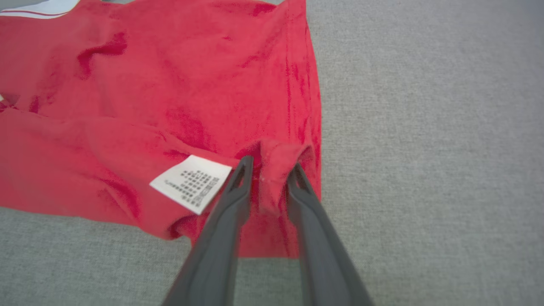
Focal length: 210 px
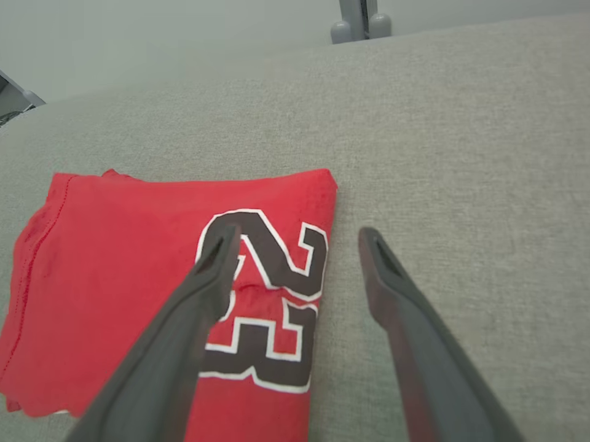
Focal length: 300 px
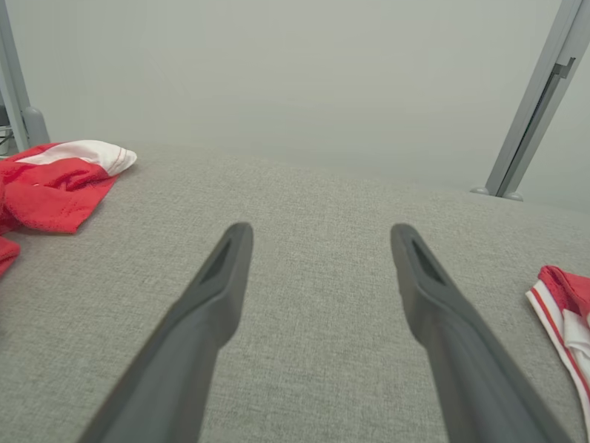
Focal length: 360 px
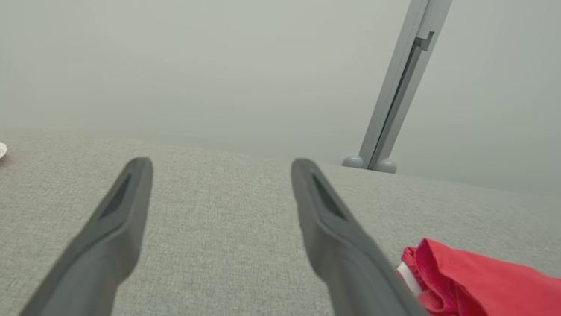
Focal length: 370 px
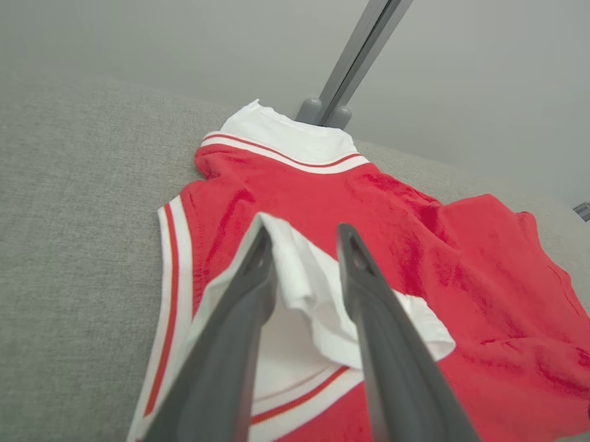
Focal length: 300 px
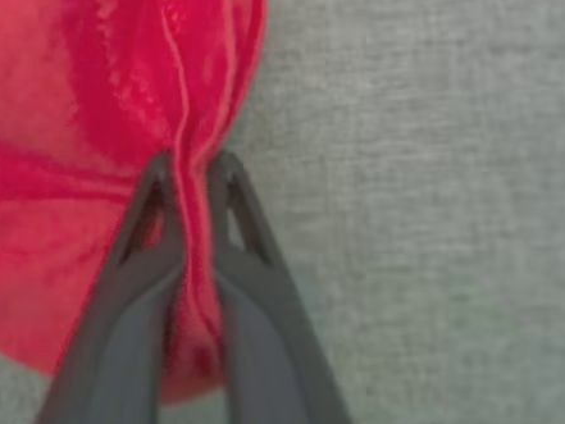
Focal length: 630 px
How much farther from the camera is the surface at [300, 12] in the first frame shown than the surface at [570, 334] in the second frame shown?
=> 6.1 centimeters
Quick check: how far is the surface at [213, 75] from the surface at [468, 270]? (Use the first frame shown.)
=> approximately 20.6 centimeters
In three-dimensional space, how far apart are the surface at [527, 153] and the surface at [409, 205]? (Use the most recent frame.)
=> approximately 2.3 centimeters
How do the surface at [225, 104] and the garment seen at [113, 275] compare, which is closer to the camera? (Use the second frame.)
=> the garment seen at [113, 275]
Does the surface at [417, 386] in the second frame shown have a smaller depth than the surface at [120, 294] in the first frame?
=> yes
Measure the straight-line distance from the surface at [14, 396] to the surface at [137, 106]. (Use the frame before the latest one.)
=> approximately 20.3 centimeters
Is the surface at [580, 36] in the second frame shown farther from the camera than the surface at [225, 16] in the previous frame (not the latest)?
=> no
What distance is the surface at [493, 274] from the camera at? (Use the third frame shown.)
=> approximately 27.4 centimeters
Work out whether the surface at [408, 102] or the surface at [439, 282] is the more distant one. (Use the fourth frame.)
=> the surface at [408, 102]
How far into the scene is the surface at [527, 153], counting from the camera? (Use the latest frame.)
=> approximately 11.5 centimeters
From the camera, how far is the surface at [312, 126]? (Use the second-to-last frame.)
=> approximately 31.5 centimeters
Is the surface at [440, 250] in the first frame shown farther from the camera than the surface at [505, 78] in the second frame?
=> no
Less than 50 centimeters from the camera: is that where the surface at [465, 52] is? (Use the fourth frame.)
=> no
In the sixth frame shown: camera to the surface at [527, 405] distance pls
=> approximately 11.3 centimeters
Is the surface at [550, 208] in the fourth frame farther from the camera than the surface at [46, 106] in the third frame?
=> no
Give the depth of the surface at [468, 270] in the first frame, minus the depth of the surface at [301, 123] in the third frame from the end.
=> -61.4 centimeters
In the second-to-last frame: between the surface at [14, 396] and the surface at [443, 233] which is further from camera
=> the surface at [443, 233]
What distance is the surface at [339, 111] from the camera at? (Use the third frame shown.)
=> approximately 66.5 centimeters
